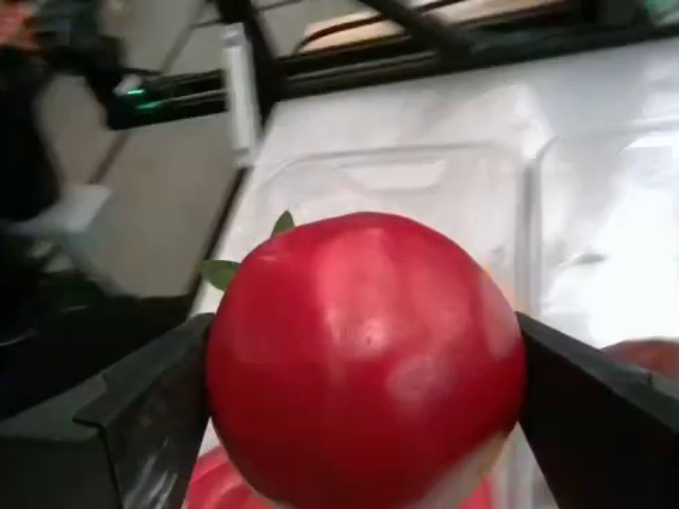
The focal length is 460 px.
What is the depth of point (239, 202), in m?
0.495
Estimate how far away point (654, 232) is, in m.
0.316
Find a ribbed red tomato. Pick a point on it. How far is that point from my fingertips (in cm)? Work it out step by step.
Where the fingertips would meet: pixel (358, 335), depth ≈ 10.9 cm
Ribbed red tomato: pixel (364, 369), depth ≈ 7.0 cm
Forward = object depth - fingertip depth = 7.0 - 10.9 = -3.9 cm
Right of the fingertips ≈ -0.3 cm
Down from the fingertips ≈ -0.1 cm
Straight-line distance = √(forward² + right² + down²) = √((-3.9)² + (-0.3)² + (-0.1)²) = 3.9 cm
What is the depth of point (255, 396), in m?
0.077
